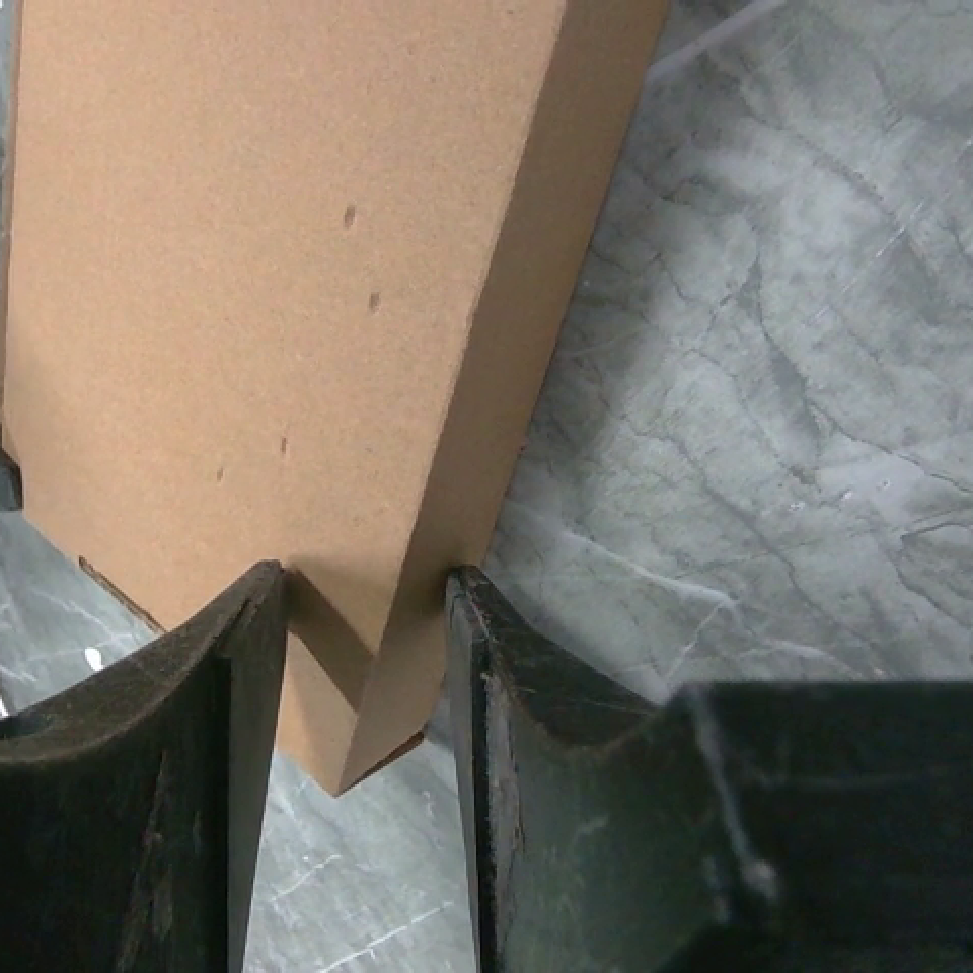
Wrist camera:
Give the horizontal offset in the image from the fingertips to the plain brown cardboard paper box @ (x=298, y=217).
13 mm left
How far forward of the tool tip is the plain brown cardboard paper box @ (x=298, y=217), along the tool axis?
33 mm
